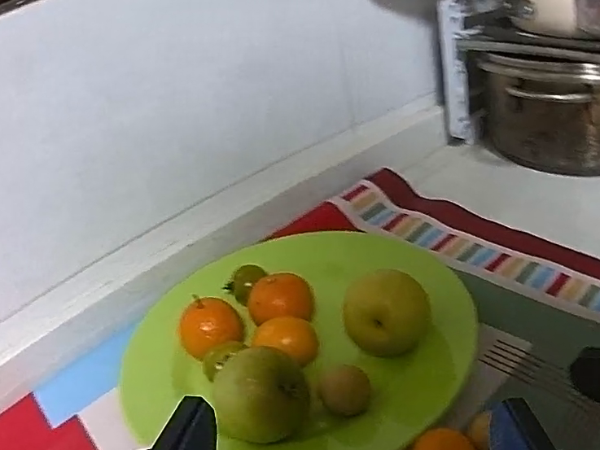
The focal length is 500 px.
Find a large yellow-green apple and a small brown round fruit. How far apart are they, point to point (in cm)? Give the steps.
Large yellow-green apple: pixel (387, 305), depth ≈ 26.8 cm
Small brown round fruit: pixel (342, 390), depth ≈ 24.9 cm
Offset across the image ≈ 4.8 cm
Depth offset = 26.8 - 24.9 = 1.9 cm
Total distance = √(offset across the image² + depth offset²) = √(4.8² + 1.9²) = 5.2 cm
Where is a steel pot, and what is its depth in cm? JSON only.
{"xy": [568, 118], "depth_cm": 42.0}
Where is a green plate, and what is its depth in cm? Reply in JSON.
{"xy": [414, 386], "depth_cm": 26.1}
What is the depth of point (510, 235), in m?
0.39
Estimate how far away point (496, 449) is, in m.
0.11
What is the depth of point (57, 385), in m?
0.30
